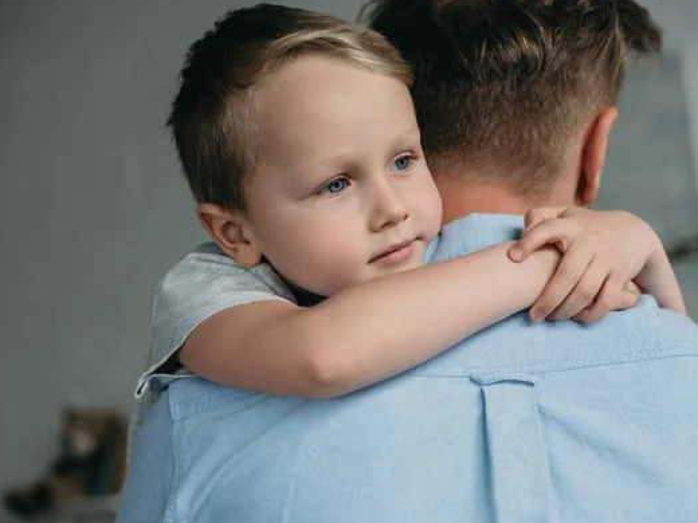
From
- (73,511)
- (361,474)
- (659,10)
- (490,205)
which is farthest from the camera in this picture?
(73,511)

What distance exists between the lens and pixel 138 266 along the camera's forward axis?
3.57 metres

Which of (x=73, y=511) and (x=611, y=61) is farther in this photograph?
(x=73, y=511)

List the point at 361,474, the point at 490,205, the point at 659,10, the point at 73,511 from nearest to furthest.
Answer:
the point at 361,474 → the point at 490,205 → the point at 659,10 → the point at 73,511

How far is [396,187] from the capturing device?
3.00ft

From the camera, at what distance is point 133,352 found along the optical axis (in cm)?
353

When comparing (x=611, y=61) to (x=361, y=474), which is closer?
(x=361, y=474)

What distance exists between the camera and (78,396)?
11.9 feet

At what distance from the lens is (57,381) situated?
3687 millimetres

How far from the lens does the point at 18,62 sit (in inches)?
154

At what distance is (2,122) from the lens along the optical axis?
390 cm

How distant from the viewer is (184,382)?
84 centimetres

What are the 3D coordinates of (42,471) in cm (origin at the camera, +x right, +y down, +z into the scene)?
(-120, 82, 367)

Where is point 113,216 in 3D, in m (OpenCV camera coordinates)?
(-0.91, -0.17, 3.64)

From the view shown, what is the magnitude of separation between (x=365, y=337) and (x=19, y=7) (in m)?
3.70

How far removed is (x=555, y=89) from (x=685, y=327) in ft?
1.17

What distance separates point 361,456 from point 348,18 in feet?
8.76

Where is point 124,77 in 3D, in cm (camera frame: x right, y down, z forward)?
(-88, -72, 367)

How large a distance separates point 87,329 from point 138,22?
121 cm

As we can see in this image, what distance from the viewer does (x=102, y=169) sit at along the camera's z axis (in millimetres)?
3663

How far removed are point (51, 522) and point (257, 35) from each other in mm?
3078

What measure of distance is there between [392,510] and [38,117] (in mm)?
3448

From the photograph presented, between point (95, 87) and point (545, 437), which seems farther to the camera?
point (95, 87)
